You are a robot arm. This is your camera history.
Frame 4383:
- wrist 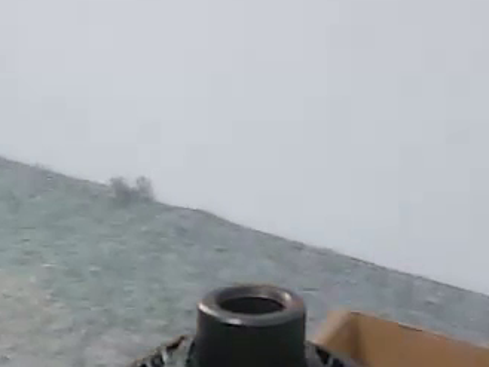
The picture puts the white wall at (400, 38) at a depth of 43.5 cm.
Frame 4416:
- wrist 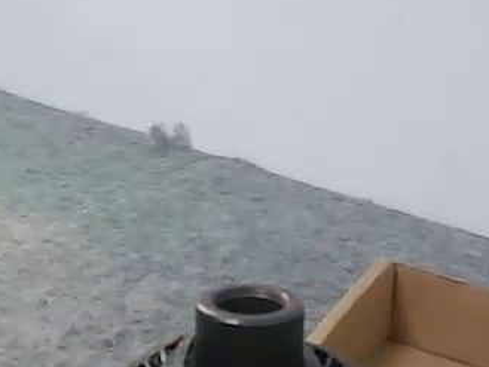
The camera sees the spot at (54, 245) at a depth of 37.9 cm.
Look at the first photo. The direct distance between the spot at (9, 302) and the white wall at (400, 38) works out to 28.6 cm.
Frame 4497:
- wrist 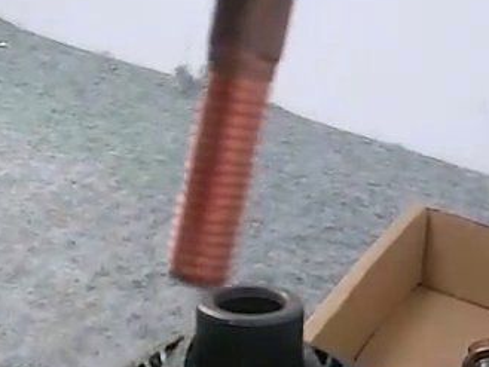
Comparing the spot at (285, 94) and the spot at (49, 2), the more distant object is the spot at (49, 2).
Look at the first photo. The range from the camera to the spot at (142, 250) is 46.2 cm.
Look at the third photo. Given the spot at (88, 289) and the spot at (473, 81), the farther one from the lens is the spot at (473, 81).
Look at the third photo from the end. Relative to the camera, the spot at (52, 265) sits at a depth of 42.8 cm.
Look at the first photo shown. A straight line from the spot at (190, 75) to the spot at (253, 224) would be 12.5 cm long.
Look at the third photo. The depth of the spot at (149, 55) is 58.6 cm.
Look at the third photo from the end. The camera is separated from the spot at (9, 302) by 37.6 cm.
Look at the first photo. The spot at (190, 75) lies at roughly 52.5 cm from the camera.
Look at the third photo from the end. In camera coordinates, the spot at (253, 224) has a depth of 52.5 cm.
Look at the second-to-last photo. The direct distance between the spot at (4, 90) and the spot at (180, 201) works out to 30.4 cm.
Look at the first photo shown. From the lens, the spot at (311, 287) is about 42.7 cm away.
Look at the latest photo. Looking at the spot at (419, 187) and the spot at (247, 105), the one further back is the spot at (419, 187).
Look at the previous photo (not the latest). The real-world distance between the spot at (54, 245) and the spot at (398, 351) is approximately 19.8 cm.
